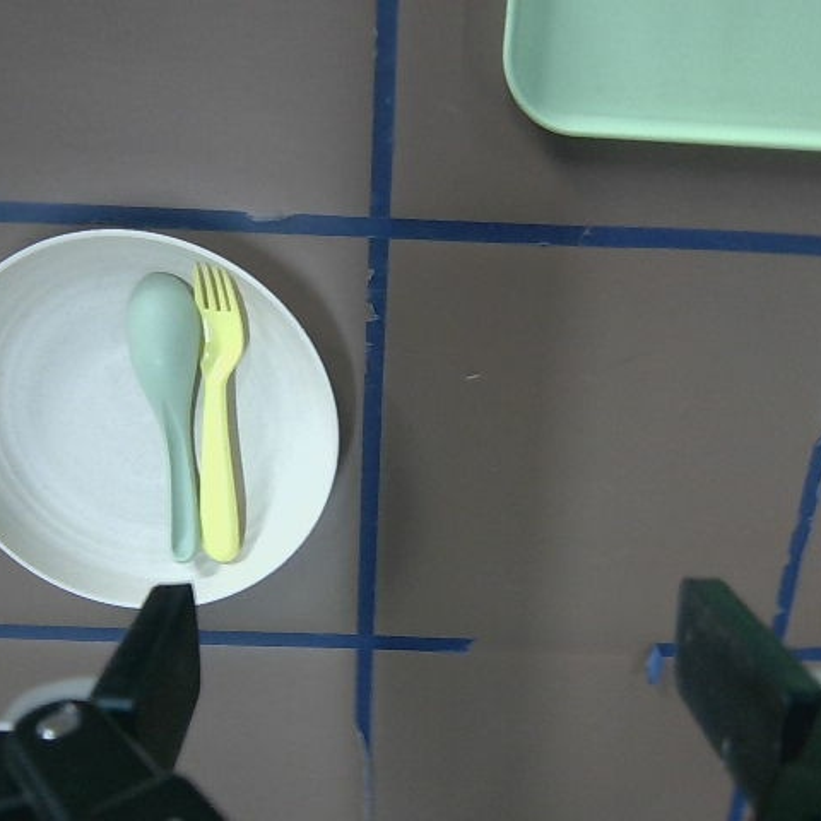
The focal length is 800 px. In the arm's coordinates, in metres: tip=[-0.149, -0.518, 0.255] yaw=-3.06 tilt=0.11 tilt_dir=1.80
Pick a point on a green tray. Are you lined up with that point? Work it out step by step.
Green tray: at (811, 76)
Going straight down, the gripper lands at: (402, 325)
Error right in the picture ≈ 0.189 m
Error up in the picture ≈ 0.113 m
Picture right, in the arm's axes = (cos(yaw), sin(yaw)) = (cos(-3.06), sin(-3.06)) = (-0.997, -0.082)
Picture up, in the arm's axes = (-sin(yaw), cos(yaw)) = (0.082, -0.997)
Move = error right × picture right + error up × picture up = 0.189 × (-0.997, -0.082) + 0.113 × (0.082, -0.997) = (-0.179, -0.128) m
Target = tip + move = (-0.149, -0.518) + (-0.179, -0.128) = (-0.328, -0.646) m
Length of the move = √((-0.179)² + (-0.128)²) = 0.220 m
Lined up (within 0.02 m)? 0.220 ≥ 0.02, so no
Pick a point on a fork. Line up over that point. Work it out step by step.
Fork: at (218, 300)
Going straight down, the gripper lands at: (402, 325)
Error right in the picture ≈ -0.090 m
Error up in the picture ≈ 0.016 m
Picture right, in the arm's axes = (cos(yaw), sin(yaw)) = (cos(-3.06), sin(-3.06)) = (-0.997, -0.082)
Picture up, in the arm's axes = (-sin(yaw), cos(yaw)) = (0.082, -0.997)
Move = error right × picture right + error up × picture up = -0.090 × (-0.997, -0.082) + 0.016 × (0.082, -0.997) = (0.091, -0.009) m
Target = tip + move = (-0.149, -0.518) + (0.091, -0.009) = (-0.058, -0.527) m
Length of the move = √(0.091² + (-0.009)²) = 0.091 m
Lined up before the move (within 0.02 m)? 0.091 ≥ 0.02, so no
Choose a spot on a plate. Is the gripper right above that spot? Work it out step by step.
Plate: at (47, 428)
Going straight down, the gripper lands at: (402, 325)
Error right in the picture ≈ -0.188 m
Error up in the picture ≈ -0.051 m
Picture right, in the arm's axes = (cos(yaw), sin(yaw)) = (cos(-3.06), sin(-3.06)) = (-0.997, -0.082)
Picture up, in the arm's axes = (-sin(yaw), cos(yaw)) = (0.082, -0.997)
Move = error right × picture right + error up × picture up = -0.188 × (-0.997, -0.082) + (-0.051) × (0.082, -0.997) = (0.183, 0.066) m
Target = tip + move = (-0.149, -0.518) + (0.183, 0.066) = (0.034, -0.452) m
Length of the move = √(0.183² + 0.066²) = 0.195 m
Lined up (within 0.02 m)? 0.195 ≥ 0.02, so no
